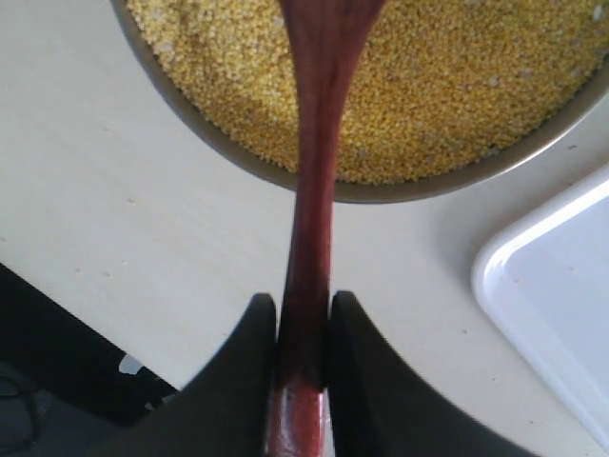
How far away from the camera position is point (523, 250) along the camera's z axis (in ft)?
0.767

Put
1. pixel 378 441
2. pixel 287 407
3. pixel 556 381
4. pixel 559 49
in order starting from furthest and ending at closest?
pixel 556 381 > pixel 559 49 > pixel 287 407 > pixel 378 441

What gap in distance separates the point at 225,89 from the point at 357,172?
52 millimetres

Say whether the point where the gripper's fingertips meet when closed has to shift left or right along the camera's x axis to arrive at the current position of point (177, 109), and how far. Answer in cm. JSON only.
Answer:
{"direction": "left", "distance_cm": 3.8}

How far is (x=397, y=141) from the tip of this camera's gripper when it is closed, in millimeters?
69

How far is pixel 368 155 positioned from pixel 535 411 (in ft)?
0.721

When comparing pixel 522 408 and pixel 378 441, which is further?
pixel 522 408

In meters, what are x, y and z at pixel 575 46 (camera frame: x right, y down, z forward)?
(0.078, -0.047, 0.136)

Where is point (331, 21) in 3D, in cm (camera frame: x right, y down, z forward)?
(0.6, -4.1, 10.3)

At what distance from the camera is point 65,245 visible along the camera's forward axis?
24.9cm

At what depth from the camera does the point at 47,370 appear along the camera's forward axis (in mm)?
390

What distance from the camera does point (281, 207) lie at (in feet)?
0.760

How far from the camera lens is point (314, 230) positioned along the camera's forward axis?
10.5cm

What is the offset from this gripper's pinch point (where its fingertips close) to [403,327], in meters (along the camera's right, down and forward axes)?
(0.057, 0.034, 0.140)

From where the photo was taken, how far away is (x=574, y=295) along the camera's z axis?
24.4cm

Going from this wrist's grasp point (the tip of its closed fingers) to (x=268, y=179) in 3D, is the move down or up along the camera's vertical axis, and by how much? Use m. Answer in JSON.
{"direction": "up", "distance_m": 0.041}

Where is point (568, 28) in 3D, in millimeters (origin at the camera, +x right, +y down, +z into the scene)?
(75, -51, 133)

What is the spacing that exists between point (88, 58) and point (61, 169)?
0.058 metres

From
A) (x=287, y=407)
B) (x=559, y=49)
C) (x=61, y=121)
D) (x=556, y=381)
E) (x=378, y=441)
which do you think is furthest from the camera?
(x=556, y=381)

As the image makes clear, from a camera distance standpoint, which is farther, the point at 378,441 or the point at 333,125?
the point at 333,125

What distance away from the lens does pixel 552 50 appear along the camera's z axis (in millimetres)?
137

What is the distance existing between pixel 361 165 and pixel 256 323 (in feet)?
0.255

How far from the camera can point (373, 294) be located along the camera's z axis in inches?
9.89

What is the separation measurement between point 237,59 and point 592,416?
0.283 m

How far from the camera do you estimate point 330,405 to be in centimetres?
10.3
